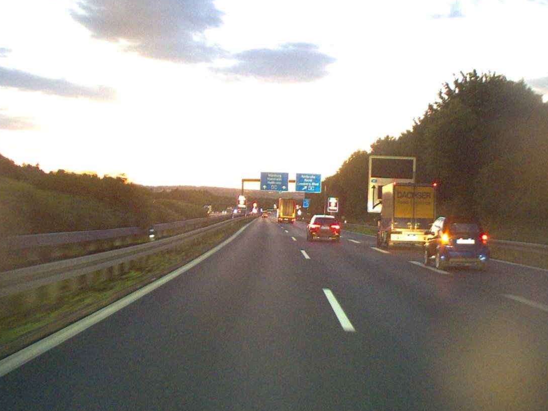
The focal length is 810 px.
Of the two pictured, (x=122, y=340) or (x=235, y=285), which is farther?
(x=235, y=285)

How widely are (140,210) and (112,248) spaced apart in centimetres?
239

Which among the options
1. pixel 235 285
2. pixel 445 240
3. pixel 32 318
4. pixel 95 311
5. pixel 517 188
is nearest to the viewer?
pixel 32 318

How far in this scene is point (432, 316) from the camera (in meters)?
12.8

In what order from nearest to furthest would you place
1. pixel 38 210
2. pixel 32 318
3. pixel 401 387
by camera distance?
pixel 401 387 < pixel 32 318 < pixel 38 210

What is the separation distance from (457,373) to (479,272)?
610 inches

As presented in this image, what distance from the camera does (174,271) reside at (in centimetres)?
2250

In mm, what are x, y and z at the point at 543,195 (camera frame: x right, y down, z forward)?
(14822, -509, 44132)

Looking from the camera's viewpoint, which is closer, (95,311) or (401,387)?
(401,387)

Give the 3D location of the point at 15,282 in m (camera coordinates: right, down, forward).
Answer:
(-3.48, 0.99, 11.02)

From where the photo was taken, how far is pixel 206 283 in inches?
733

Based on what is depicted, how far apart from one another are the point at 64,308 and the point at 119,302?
3.98 feet

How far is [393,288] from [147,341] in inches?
338

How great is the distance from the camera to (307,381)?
7645mm

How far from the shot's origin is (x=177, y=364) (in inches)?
333

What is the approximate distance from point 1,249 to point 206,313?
3378mm

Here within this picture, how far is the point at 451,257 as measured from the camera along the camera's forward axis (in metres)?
22.8

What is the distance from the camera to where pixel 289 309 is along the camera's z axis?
44.1ft

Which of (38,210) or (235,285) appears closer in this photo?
(38,210)

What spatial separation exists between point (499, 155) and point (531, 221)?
1545 centimetres

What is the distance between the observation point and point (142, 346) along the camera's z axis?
9.60 metres

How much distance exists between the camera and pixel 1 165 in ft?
38.1

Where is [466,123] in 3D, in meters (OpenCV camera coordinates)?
(15.06, -6.11, 62.79)
